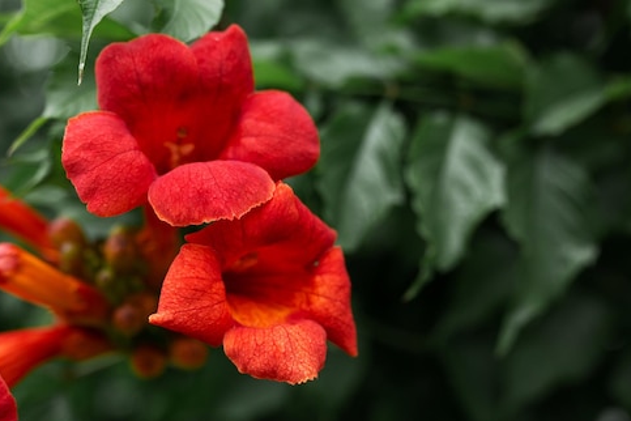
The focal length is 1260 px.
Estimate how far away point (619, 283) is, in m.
0.367
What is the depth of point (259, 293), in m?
0.261
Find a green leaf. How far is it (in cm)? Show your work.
Pixel: (545, 234)
Edge pixels: (503, 352), (558, 153)
Apparent size = √((558 − 503)² + (352 − 153)²) = 206 px
Real size ≈ 5.2 cm
Depth = focal length × real size ÷ apparent size = 1260 × 5.2 ÷ 206 = 31.8 cm
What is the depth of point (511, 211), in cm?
31.4
